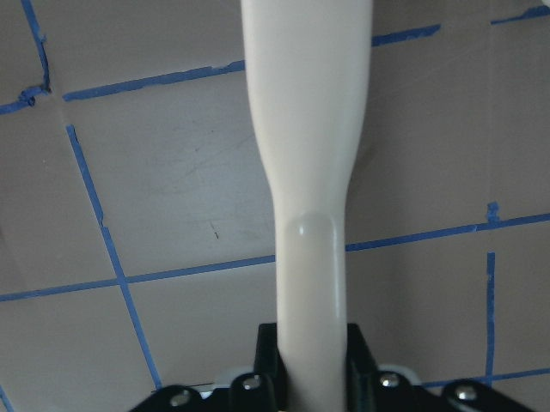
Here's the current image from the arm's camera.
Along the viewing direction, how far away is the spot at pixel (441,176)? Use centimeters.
47.6 centimeters
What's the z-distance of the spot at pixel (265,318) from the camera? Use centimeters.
54.9 centimeters
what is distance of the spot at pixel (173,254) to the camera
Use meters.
0.516 meters
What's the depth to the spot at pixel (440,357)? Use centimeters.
56.9 centimeters
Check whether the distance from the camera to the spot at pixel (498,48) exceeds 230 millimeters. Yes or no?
yes
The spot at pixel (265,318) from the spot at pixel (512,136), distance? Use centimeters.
38.2 centimeters
